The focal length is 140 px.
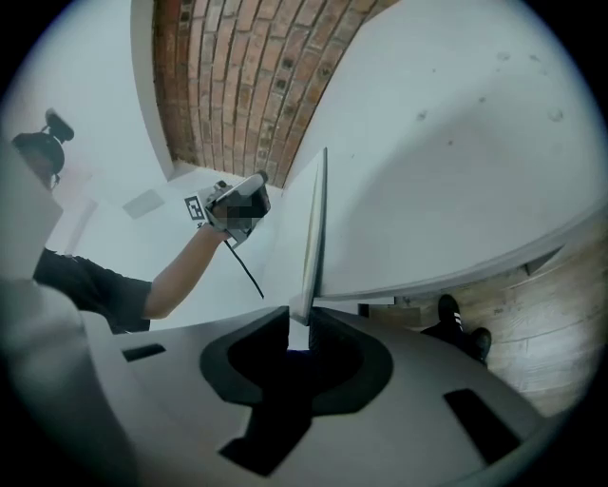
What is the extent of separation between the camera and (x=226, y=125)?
48.9cm

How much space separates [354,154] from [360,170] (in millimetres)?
24

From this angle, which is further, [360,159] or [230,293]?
[230,293]

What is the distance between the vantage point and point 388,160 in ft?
0.22

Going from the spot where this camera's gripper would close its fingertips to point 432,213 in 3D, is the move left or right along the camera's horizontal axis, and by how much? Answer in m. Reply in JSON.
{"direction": "right", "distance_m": 0.056}

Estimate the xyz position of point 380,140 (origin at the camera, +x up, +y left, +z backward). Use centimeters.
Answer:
(6.4, -5.2, -7.6)

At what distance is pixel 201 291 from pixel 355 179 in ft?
2.60

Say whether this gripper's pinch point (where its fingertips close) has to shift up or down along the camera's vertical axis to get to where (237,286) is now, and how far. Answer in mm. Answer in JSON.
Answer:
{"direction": "down", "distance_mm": 187}

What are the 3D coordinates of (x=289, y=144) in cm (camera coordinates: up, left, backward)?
(42.0, 5.4, -56.9)

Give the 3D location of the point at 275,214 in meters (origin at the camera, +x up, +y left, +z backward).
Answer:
(0.135, 0.145, -0.778)

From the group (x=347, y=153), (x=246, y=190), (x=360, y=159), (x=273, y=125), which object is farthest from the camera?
(x=273, y=125)

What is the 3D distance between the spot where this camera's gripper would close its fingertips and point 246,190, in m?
0.21

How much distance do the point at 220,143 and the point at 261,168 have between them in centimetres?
24.4

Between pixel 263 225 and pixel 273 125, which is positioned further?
pixel 263 225

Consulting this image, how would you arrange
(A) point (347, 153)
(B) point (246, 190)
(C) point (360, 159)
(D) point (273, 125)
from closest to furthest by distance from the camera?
(C) point (360, 159) → (A) point (347, 153) → (B) point (246, 190) → (D) point (273, 125)

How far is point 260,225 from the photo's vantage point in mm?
740

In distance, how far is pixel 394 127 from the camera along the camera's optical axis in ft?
0.21

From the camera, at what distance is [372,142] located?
0.279 feet

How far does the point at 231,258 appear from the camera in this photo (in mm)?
709

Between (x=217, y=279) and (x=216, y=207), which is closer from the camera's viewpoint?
(x=216, y=207)

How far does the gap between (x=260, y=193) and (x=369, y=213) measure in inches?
9.84

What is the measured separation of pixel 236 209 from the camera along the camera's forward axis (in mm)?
271

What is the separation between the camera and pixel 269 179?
76.6 centimetres

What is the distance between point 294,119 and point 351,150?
20.49 inches

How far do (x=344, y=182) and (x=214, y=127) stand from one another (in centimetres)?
73.1

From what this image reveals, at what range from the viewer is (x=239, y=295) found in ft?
2.17

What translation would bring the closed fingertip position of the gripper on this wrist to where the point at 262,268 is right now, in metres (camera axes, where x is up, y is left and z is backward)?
(-0.093, 0.184, -0.583)
